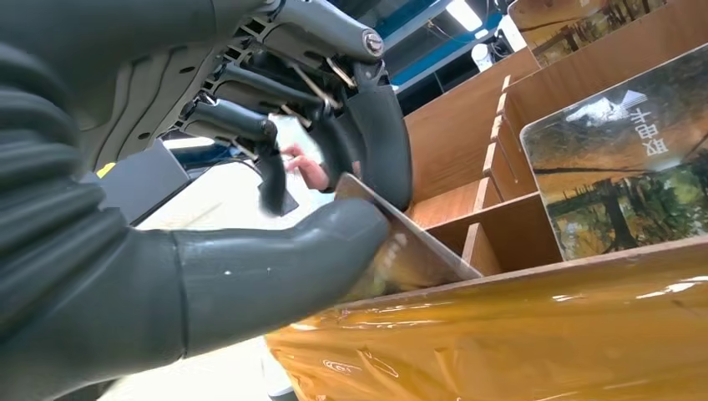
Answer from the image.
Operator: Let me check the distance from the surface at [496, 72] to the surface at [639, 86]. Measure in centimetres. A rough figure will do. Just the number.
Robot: 11
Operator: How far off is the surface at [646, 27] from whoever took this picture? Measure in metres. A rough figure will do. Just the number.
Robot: 0.13
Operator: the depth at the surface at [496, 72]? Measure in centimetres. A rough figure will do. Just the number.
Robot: 18
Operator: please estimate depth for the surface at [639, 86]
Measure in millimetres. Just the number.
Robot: 72
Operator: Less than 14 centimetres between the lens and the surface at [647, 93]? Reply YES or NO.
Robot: YES
